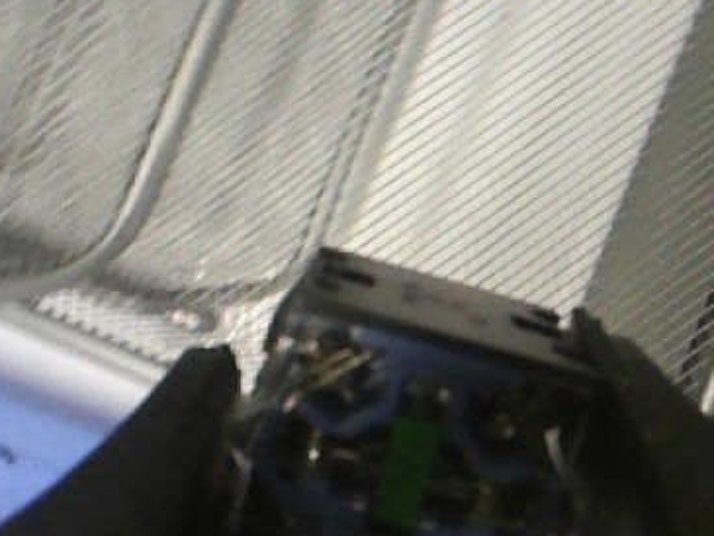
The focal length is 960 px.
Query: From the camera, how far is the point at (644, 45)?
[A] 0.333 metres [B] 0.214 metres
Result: [A]
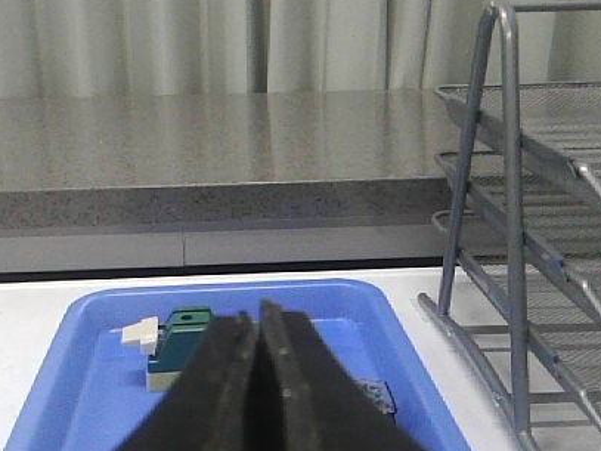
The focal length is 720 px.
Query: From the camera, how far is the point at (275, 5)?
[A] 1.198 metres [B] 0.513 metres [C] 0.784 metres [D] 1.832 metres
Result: [A]
